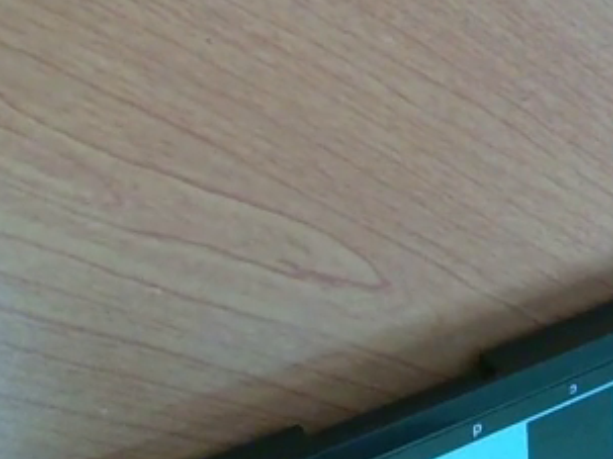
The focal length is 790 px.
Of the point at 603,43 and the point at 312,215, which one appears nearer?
the point at 312,215

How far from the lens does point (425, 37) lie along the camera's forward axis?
0.188 meters

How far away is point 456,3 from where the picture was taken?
18.9 centimetres

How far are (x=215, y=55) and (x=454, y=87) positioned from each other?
6.3cm

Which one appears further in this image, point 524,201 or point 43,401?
point 524,201

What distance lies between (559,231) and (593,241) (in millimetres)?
14

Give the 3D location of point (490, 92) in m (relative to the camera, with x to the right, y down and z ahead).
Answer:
(0.047, -0.035, 0.202)

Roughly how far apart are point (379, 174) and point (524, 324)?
71mm

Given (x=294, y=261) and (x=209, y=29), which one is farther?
(x=294, y=261)

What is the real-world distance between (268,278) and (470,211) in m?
0.058

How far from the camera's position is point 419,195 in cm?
20.2

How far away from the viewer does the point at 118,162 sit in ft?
0.546

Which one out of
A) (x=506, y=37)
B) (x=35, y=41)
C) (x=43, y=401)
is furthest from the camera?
(x=506, y=37)

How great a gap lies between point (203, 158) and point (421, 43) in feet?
0.196

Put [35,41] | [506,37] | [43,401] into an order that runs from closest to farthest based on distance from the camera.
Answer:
[35,41] → [43,401] → [506,37]

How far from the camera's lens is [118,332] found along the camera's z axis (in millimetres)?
179

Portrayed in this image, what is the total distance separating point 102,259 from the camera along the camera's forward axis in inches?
6.77

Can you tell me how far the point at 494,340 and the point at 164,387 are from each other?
0.314ft

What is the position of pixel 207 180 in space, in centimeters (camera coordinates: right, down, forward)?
(-2.2, -1.1, 17.6)

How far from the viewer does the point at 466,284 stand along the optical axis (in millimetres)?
218

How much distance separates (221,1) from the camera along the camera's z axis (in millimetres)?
164

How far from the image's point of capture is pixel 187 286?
0.600 ft

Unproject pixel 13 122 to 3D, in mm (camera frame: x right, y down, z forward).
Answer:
(-59, -21, 154)
